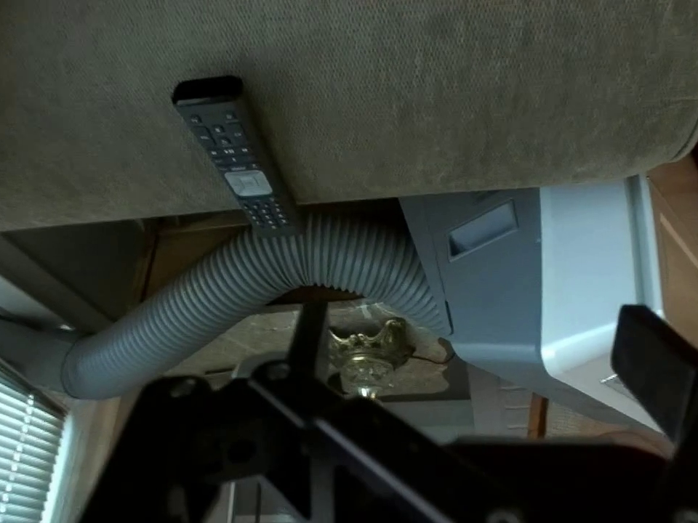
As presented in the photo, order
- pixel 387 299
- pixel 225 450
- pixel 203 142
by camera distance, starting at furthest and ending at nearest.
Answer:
pixel 387 299 > pixel 203 142 > pixel 225 450

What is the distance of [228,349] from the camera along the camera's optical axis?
3.450ft

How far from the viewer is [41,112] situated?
1.406ft

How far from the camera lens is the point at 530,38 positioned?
0.39 meters

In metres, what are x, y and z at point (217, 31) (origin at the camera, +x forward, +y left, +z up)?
(0.396, 0.096, 0.169)

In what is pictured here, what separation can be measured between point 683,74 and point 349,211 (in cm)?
45.2

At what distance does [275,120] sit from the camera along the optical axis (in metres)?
0.43

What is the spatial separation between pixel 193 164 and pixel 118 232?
0.92 m

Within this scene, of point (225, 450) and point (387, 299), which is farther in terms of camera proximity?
point (387, 299)

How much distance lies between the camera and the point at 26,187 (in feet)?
1.57

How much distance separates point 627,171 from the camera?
0.47m

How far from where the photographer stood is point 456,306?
666 millimetres

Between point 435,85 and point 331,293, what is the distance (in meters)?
0.51

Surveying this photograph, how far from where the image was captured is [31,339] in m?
1.04

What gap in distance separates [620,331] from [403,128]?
30.6cm

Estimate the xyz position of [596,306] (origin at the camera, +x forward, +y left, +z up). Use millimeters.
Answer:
(518, -245, -44)

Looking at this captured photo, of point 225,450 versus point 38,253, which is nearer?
point 225,450

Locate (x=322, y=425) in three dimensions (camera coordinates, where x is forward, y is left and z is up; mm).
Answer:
(91, 4, -28)

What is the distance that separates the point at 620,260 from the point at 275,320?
596 millimetres

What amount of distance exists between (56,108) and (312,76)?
0.20 metres

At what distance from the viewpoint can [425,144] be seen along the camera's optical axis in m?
0.44

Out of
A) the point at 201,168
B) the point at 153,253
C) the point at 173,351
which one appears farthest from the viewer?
the point at 153,253

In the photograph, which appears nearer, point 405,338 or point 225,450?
point 225,450
